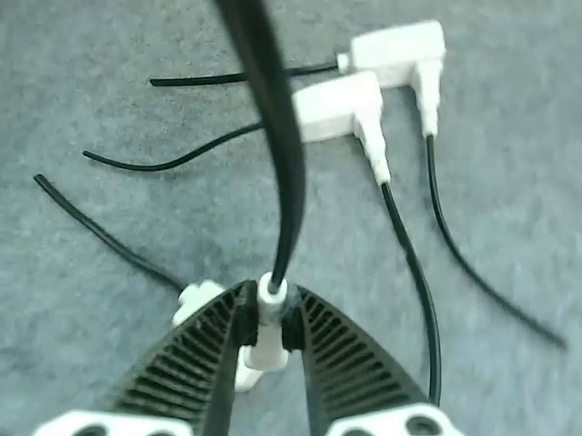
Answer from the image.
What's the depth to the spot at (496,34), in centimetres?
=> 24.2 cm
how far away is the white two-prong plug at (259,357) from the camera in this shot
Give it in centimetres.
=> 13.3 cm
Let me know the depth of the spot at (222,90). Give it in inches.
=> 10.1 in
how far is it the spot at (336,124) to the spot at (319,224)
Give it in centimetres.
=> 5.4 cm
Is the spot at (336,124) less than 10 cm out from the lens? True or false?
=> false
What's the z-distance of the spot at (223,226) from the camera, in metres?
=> 0.225 m
